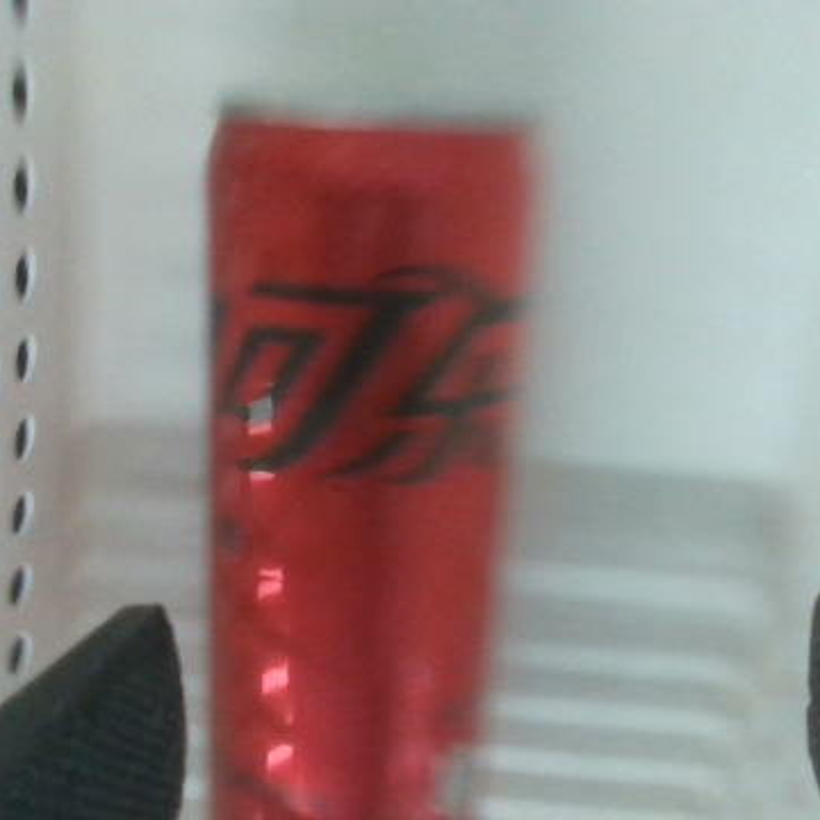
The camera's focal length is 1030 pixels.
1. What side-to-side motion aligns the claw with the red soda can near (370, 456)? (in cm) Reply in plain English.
The lateral move that lines the hand up with the red soda can near (370, 456) is 2.1 cm to the left.
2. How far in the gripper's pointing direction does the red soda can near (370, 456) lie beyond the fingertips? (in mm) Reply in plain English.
The forward distance from the fingertips along the tool axis to the red soda can near (370, 456) is 66 mm.
